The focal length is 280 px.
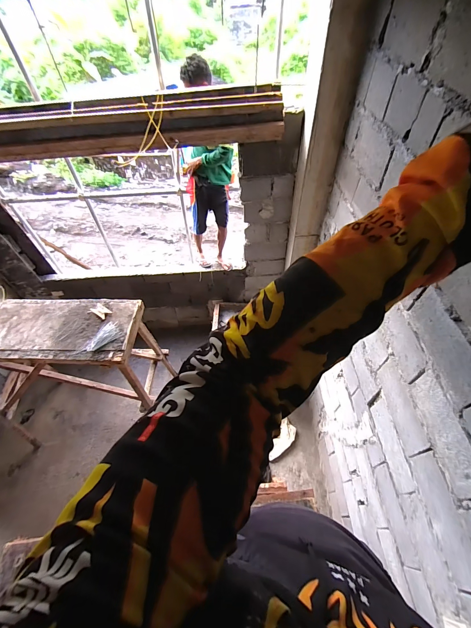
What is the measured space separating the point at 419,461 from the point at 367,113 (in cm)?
152.1

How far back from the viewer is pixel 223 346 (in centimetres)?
21.0

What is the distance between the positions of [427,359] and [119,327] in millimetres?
1470

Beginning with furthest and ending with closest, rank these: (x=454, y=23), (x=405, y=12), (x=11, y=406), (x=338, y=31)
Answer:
(x=11, y=406)
(x=338, y=31)
(x=405, y=12)
(x=454, y=23)

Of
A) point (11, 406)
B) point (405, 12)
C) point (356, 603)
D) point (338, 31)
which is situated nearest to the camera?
point (356, 603)

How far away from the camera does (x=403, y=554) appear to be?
47.69 inches

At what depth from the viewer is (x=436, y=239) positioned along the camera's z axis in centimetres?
17.4

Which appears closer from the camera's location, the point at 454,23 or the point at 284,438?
the point at 454,23

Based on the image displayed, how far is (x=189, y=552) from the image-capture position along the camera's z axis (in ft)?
0.495

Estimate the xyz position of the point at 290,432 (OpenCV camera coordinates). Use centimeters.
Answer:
(46.3, 99.7, 233.6)

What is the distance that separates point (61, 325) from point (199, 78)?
7.146 ft

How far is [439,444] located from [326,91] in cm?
166.2

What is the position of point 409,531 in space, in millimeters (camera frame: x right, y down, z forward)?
(716, 894, 1144)

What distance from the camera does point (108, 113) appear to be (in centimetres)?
160.8

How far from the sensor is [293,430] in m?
2.343

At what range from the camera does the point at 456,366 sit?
875 millimetres

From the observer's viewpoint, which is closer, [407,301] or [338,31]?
[407,301]

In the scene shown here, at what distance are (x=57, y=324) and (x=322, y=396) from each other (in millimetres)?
1855

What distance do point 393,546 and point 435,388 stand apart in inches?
34.62

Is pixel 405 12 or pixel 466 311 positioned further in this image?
pixel 405 12

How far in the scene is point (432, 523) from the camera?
39.62 inches

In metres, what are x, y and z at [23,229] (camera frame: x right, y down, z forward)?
(-1.646, -0.654, 2.164)

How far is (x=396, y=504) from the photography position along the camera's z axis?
4.044 feet
